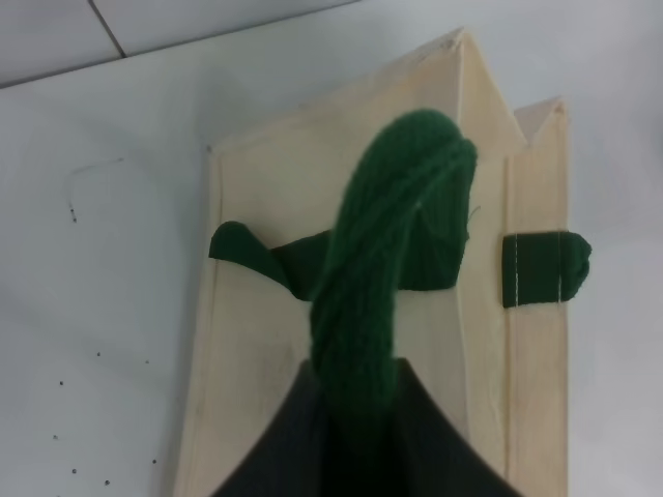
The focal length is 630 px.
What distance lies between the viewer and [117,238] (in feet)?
1.521

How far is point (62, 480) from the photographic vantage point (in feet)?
1.424

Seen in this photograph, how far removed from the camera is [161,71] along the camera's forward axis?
0.485 metres

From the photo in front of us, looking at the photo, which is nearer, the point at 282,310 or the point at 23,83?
the point at 282,310

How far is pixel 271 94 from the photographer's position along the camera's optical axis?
479 millimetres

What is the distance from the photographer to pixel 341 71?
1.572 ft

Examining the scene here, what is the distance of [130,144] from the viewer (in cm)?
47.6

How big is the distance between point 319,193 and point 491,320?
0.146 meters

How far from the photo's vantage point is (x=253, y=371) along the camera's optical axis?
0.430 meters

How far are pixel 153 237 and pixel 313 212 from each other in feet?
0.398

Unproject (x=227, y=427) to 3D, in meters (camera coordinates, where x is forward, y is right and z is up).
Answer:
(0.430, -0.070, -0.124)

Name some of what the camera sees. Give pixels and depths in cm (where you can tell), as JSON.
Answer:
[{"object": "bag", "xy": [260, 343], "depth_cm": 43.2}, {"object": "handle", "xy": [388, 260]}]

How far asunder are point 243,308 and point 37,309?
0.491 ft

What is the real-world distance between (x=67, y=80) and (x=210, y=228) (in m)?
0.162

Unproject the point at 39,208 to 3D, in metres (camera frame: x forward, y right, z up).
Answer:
(0.469, -0.214, 0.027)

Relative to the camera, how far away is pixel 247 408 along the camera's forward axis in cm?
42.8
